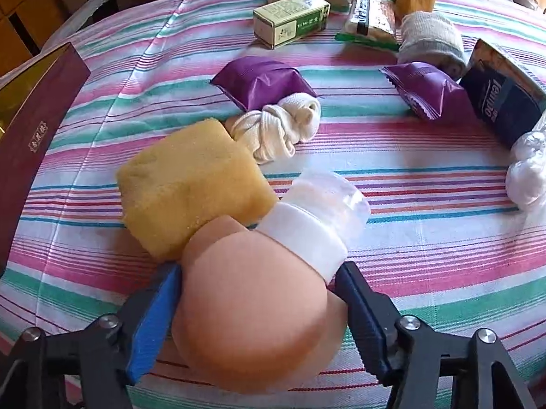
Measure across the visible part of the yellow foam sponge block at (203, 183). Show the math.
Real span ~ 6.3 cm
Edges: (126, 227), (252, 156)
Apparent span = sqrt((252 - 126)**2 + (227 - 156)**2) = 145 px
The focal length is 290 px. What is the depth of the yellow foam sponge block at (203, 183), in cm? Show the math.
Depth = focal length * real span / apparent span = 290 * 6.3 / 145 = 12.6 cm
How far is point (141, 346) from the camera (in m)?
0.071
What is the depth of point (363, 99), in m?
0.187
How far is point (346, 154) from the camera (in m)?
0.163
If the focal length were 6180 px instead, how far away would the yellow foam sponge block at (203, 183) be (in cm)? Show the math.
Depth = focal length * real span / apparent span = 6180 * 6.3 / 145 = 268.5 cm
